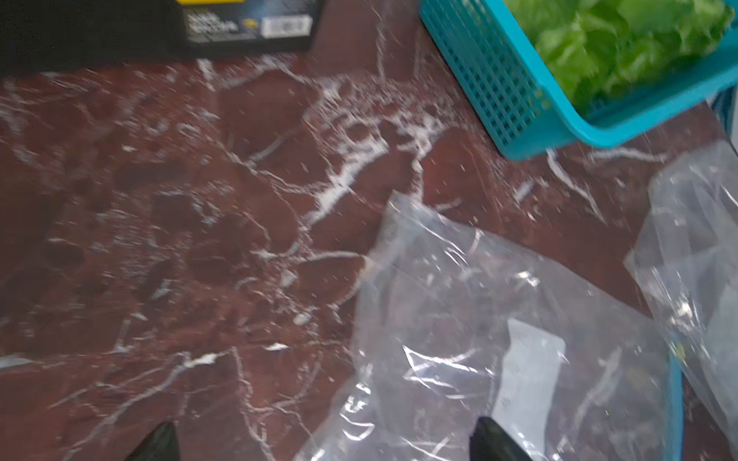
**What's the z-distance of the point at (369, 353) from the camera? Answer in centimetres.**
Its depth is about 30.3 centimetres.

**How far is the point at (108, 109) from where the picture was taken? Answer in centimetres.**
Somewhere near 28.1 centimetres.

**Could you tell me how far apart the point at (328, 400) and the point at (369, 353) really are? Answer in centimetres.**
About 4.6 centimetres apart.

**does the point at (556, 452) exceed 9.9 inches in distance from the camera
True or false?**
true

